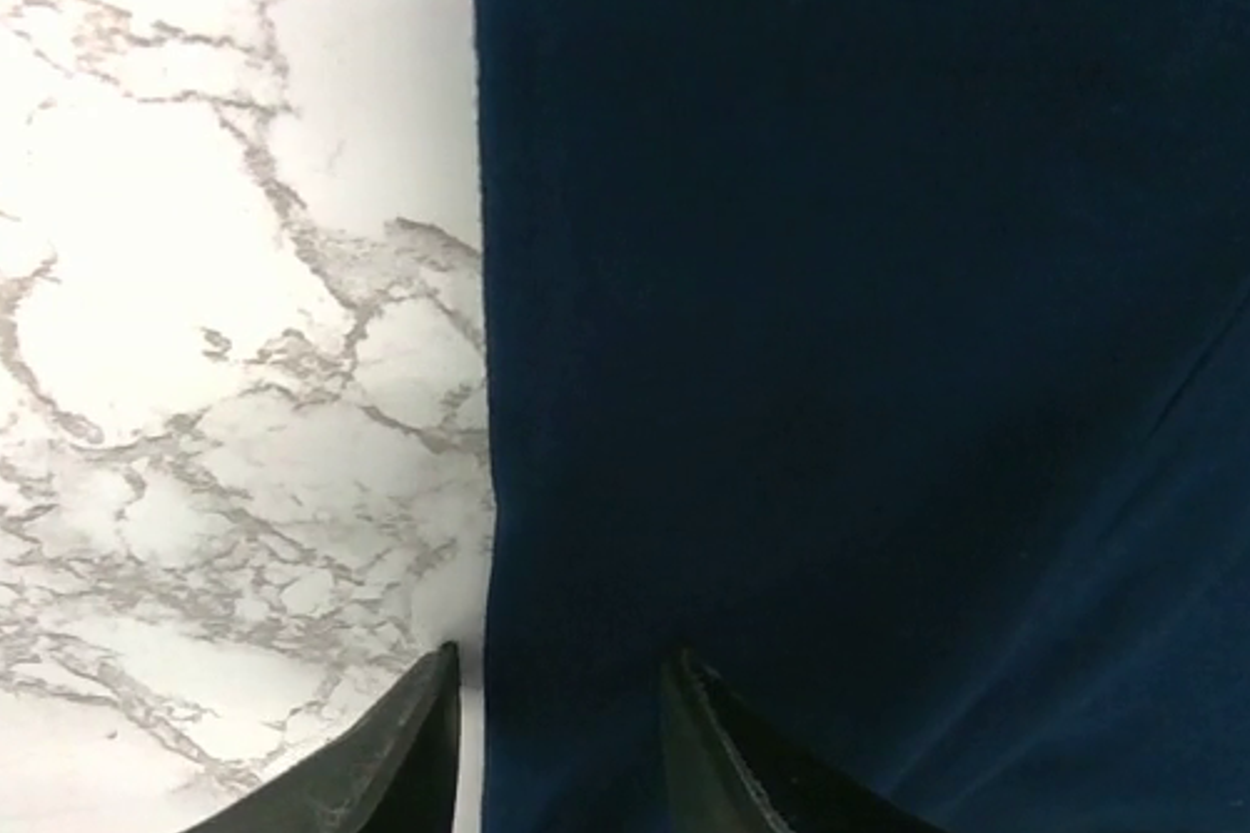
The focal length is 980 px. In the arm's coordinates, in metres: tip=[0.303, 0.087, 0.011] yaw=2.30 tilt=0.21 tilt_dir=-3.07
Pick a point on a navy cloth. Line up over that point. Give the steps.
Navy cloth: pixel (934, 268)
Going straight down, the gripper lands at: (559, 674)
Gap right in the image ~ 0.043 m
Gap up in the image ~ 0.065 m
Image right, in the arm's axes = (cos(yaw), sin(yaw)) = (cos(2.30), sin(2.30)) = (-0.666, 0.746)
Image up, in the arm's axes = (-sin(yaw), cos(yaw)) = (-0.746, -0.666)
Move = gap right * image right + gap up * image up = 0.043 * (-0.666, 0.746) + 0.065 * (-0.746, -0.666) = (-0.077, -0.011) m
New position = tip + move = (0.303, 0.087) + (-0.077, -0.011) = (0.226, 0.076) m
Length of the move = sqrt((-0.077)**2 + (-0.011)**2) = 0.078 m
Already lined up (within 0.02 m)? 0.078 >= 0.02, so no
